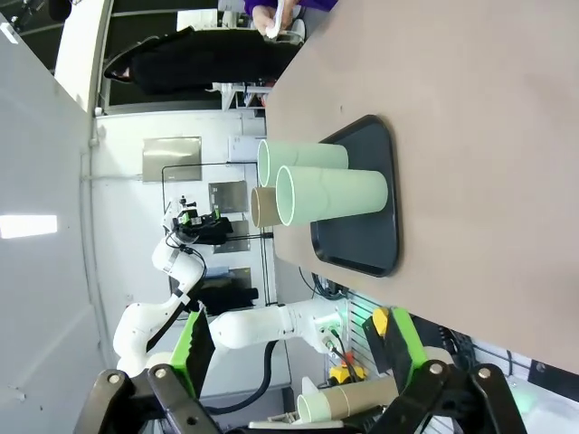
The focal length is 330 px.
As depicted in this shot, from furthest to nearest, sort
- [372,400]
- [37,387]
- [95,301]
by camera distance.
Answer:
[95,301]
[37,387]
[372,400]

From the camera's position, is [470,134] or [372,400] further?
[372,400]

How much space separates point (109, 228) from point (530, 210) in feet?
14.591

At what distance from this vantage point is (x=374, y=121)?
49.1cm

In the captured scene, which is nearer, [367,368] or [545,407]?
[545,407]

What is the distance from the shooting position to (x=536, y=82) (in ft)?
0.745

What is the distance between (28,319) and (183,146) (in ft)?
9.373

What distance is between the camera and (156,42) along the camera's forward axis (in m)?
2.015

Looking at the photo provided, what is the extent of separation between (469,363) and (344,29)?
0.661m

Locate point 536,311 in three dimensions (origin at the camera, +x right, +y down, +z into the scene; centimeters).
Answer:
(23.6, 8.4, 25.2)

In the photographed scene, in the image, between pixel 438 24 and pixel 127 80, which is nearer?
pixel 438 24

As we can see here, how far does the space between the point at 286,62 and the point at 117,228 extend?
3.041m

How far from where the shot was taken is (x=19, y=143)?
1928mm

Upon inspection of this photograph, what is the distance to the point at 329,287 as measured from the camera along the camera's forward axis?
1012 mm

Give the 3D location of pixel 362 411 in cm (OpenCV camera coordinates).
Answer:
(15.4, 42.4, 65.7)

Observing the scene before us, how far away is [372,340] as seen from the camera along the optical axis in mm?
806

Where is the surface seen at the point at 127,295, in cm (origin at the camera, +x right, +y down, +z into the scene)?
(-221.6, 92.0, 390.2)

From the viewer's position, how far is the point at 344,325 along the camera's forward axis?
3.181 ft

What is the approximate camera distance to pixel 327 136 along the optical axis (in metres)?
0.688

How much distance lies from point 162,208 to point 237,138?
134.9 centimetres

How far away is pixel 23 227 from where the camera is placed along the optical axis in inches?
82.29

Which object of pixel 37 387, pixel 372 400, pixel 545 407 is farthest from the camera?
pixel 37 387

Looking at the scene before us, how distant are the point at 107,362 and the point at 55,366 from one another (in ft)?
5.204
